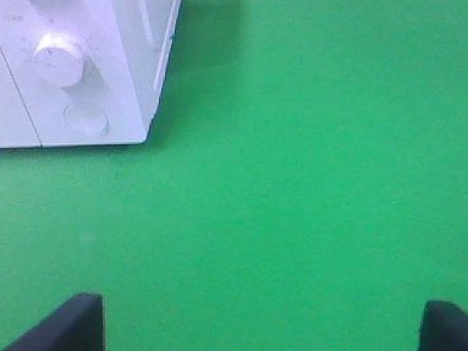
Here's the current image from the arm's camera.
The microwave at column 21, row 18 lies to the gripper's left.
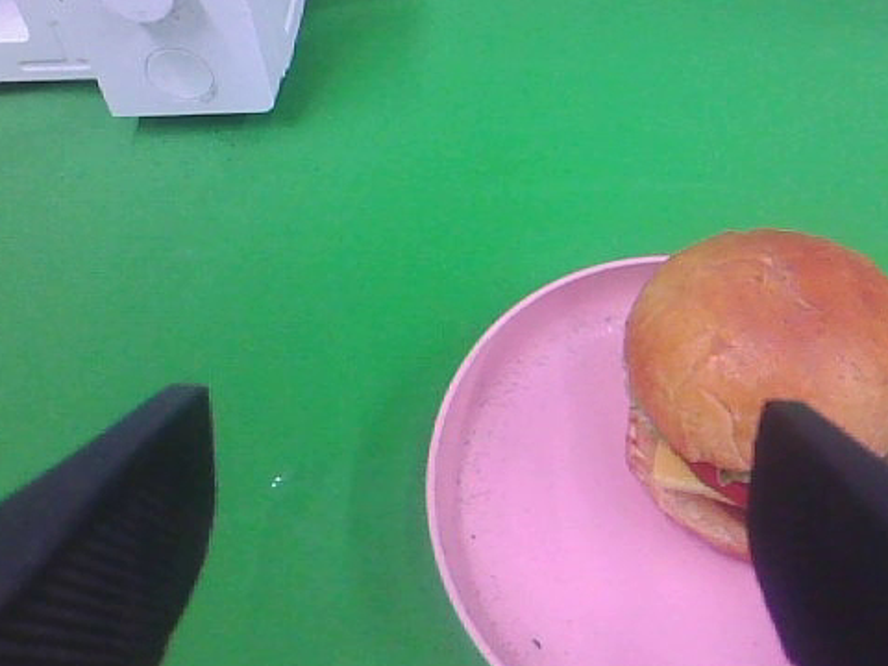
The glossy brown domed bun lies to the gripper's right.
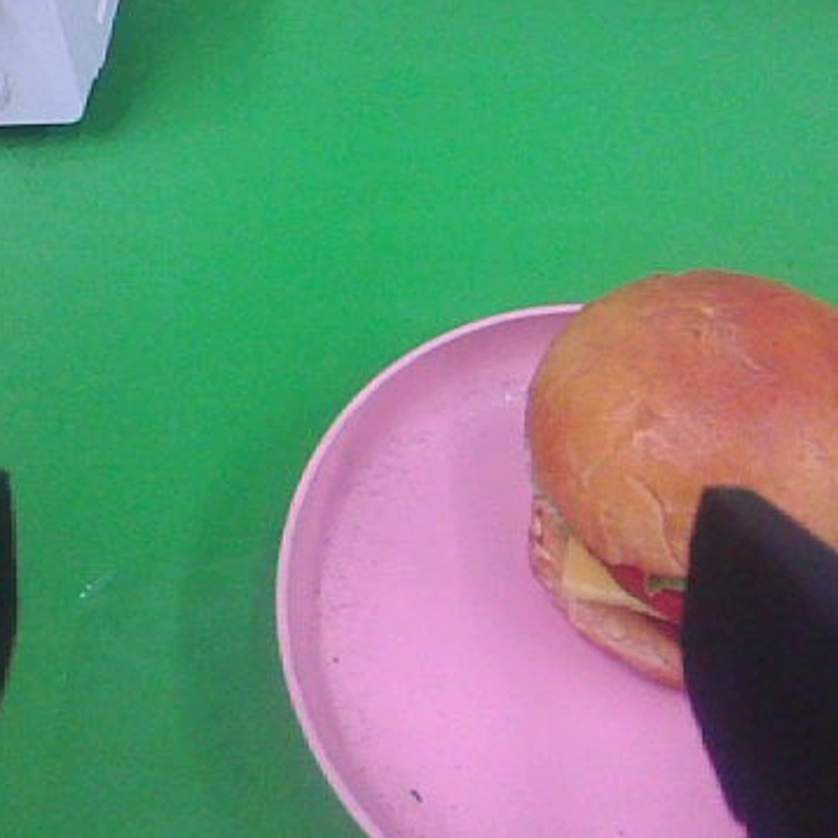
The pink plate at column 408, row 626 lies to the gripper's right.
